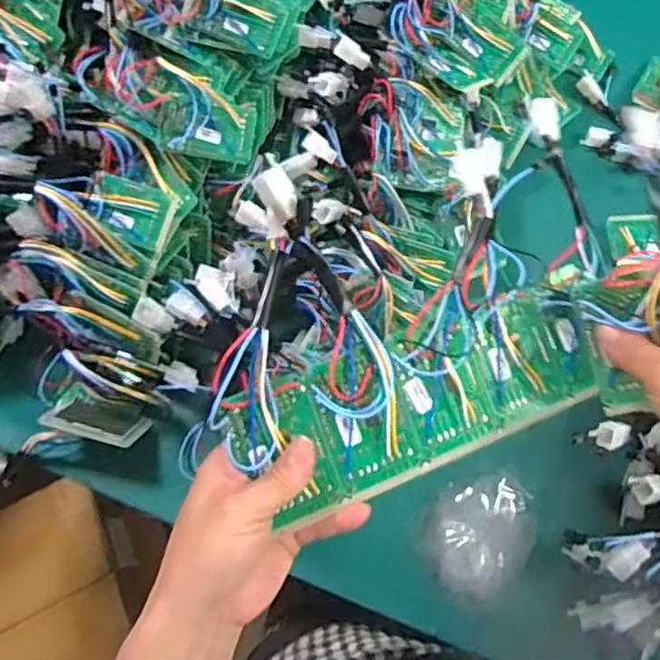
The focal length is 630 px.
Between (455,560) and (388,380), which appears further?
(455,560)

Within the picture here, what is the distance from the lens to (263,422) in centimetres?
37.1

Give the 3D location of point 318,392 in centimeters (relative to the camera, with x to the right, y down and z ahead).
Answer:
(-0.2, 3.2, 37.5)

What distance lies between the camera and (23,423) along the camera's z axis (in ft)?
2.16

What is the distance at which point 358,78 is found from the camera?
0.59 metres

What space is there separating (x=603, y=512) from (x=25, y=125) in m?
0.58

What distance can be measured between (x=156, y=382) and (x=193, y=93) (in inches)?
9.67

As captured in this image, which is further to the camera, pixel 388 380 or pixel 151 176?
pixel 151 176

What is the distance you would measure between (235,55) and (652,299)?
0.45 metres

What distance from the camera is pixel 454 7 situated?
0.55m

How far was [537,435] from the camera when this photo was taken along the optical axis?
0.55 m

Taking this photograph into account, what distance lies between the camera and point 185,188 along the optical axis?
0.57 m

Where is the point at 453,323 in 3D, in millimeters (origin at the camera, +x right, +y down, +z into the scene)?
(77, -6, 378)

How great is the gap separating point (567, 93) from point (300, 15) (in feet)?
0.97

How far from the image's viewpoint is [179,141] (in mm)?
544

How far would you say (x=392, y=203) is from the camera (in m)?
0.58

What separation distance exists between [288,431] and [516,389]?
0.14m

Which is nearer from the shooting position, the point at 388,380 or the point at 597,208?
the point at 388,380

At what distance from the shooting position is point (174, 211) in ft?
1.81

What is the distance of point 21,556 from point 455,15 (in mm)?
1053

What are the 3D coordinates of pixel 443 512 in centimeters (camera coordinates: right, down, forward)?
(10.2, 14.9, 55.6)
